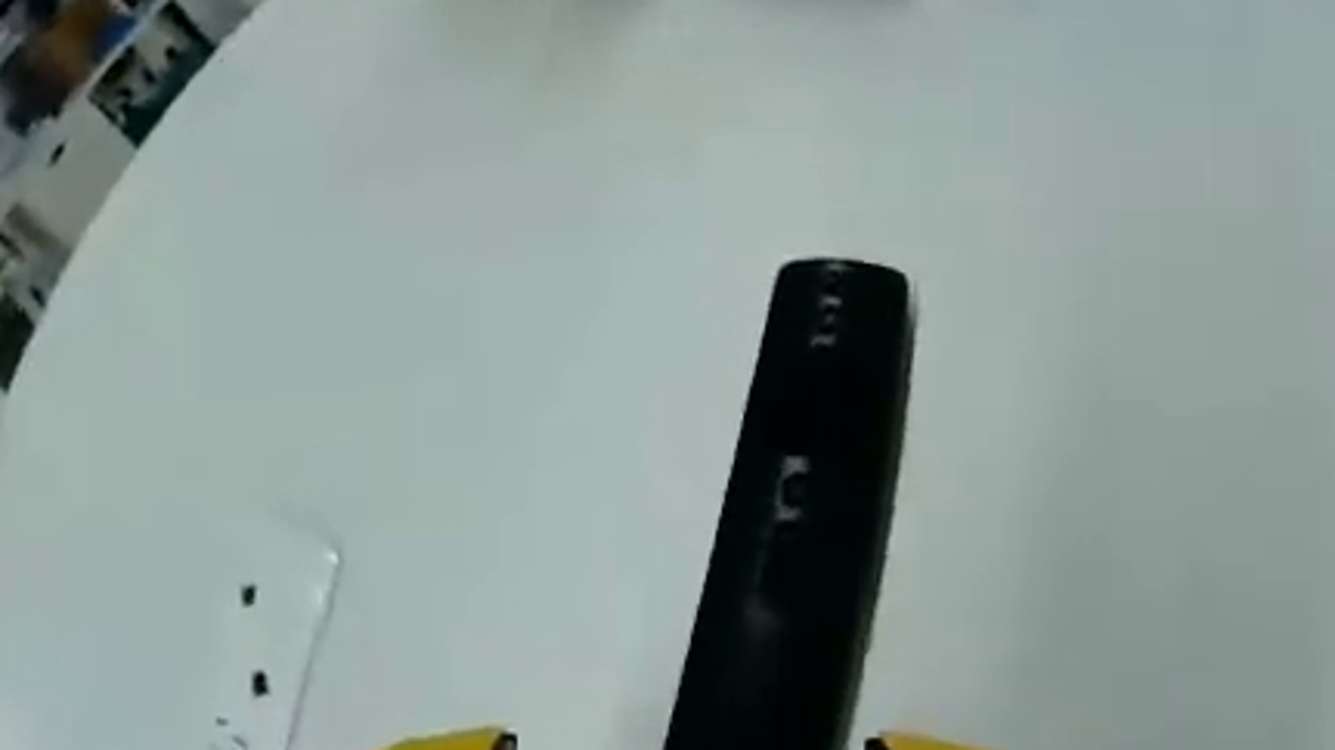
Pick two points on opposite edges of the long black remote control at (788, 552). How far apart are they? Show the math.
Real size ≈ 3.9 cm
Edges: (718, 535), (877, 574)
Size in the image = √((877 − 718)² + (574 − 535)²) = 164 px
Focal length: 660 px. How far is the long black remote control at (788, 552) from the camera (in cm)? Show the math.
Distance from the camera = focal length × real size / size in the image = 660 × 3.9 / 164 = 15.7 cm
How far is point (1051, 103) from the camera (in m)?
0.19
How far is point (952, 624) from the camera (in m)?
0.14
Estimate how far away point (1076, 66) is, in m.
0.20
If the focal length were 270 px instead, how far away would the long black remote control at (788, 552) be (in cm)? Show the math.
Distance from the camera = focal length × real size / size in the image = 270 × 3.9 / 164 = 6.4 cm
